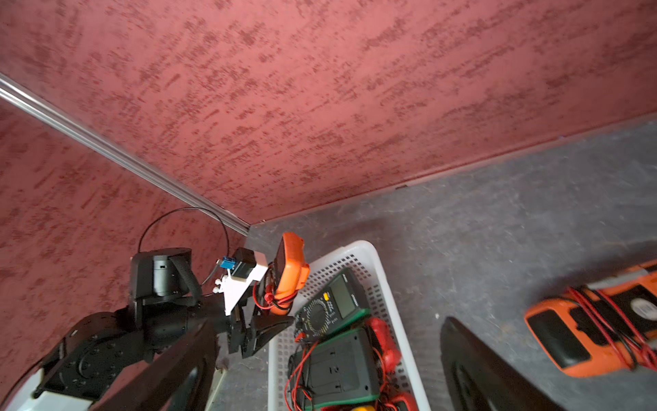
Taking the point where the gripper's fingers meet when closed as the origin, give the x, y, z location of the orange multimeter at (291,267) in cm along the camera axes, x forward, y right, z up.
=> (24.5, -5.0, -4.1)
